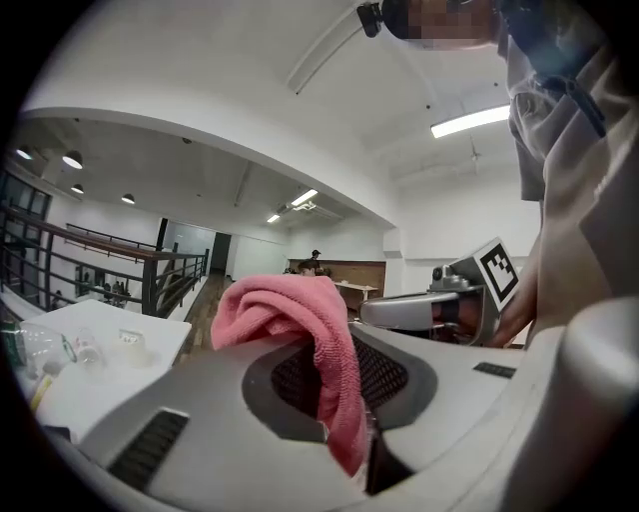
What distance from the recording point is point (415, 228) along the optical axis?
2.750m

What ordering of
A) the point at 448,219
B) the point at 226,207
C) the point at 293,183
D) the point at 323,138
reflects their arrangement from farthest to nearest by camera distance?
the point at 226,207, the point at 293,183, the point at 448,219, the point at 323,138

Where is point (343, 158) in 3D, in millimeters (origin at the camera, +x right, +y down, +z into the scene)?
(156, -1343, 2039)

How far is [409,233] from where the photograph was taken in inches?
111.40

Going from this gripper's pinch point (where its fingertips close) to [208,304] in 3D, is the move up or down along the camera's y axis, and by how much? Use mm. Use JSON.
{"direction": "down", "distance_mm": 1132}

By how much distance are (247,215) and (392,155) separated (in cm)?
548.3

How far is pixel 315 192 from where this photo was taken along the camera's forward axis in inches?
131.58

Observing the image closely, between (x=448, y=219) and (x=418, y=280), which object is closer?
(x=448, y=219)

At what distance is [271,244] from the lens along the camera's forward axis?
576.1 cm

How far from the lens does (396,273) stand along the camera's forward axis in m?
2.898

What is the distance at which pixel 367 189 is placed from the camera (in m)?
2.366

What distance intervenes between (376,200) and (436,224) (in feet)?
4.061

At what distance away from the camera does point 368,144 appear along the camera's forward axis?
2.355m

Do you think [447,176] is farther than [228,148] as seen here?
Yes

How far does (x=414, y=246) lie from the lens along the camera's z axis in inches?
107.45

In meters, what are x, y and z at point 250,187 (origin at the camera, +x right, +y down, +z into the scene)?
(-2.621, -1.910, 4.153)

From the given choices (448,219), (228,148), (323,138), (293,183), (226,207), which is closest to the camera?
(228,148)

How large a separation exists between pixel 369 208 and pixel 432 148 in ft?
5.207

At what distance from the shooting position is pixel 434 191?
2.526m

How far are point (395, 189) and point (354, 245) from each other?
1763 millimetres

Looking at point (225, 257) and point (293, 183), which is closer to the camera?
point (293, 183)

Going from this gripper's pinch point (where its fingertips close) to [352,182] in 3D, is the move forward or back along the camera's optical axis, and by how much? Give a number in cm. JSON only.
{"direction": "forward", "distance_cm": 202.5}

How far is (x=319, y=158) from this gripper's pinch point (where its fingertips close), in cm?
203.7

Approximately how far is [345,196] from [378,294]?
7.864ft

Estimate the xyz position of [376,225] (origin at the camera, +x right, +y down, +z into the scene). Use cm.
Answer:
(107.8, -56.1, 360.3)

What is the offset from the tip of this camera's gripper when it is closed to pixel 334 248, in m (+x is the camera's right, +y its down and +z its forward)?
(0.043, -0.043, 4.488)

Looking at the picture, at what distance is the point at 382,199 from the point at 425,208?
921mm
